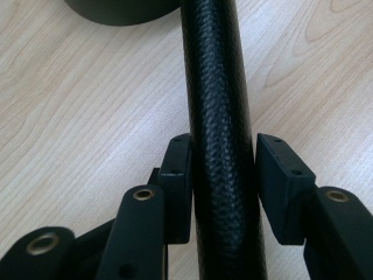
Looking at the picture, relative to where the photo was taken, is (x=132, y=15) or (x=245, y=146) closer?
(x=245, y=146)

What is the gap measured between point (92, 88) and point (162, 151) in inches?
3.04

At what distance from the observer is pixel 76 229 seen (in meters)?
0.181

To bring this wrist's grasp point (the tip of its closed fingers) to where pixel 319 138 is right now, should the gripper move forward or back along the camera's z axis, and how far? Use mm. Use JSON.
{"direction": "forward", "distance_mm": 52}

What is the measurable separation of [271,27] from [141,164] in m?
0.139

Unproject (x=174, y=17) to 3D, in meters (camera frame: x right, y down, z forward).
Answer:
(-0.009, -0.097, 0.201)

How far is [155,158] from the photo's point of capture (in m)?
0.181

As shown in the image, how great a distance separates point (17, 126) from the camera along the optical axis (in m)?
0.206

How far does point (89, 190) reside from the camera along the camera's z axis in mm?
185

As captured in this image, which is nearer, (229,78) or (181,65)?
(229,78)

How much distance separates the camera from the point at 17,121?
0.207 metres

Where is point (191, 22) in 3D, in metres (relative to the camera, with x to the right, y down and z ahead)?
(0.002, -0.050, 0.107)

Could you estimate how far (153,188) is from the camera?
0.075 m

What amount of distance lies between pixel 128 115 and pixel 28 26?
0.128m

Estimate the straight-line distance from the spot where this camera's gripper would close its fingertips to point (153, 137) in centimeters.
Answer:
8.4

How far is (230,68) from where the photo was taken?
0.319 ft

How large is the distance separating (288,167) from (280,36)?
14.0 centimetres

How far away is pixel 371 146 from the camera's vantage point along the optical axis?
15.6cm

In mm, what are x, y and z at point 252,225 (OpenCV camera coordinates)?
(23, 30, 86)

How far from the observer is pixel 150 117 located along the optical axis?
7.39 inches

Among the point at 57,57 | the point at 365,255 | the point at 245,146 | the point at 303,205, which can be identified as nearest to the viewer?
the point at 365,255

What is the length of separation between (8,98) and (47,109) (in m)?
0.037

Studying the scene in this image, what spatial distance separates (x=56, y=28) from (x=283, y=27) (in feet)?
0.610

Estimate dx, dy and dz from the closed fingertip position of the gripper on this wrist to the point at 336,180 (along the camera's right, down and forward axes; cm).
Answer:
(7.9, 2.4, 4.5)

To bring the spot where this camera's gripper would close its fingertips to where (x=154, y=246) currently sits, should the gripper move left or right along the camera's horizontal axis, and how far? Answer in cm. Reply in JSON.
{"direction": "left", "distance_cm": 2.3}

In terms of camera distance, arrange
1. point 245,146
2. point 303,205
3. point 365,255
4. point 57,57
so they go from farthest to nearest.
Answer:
point 57,57, point 245,146, point 303,205, point 365,255

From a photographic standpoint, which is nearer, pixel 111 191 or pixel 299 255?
pixel 299 255
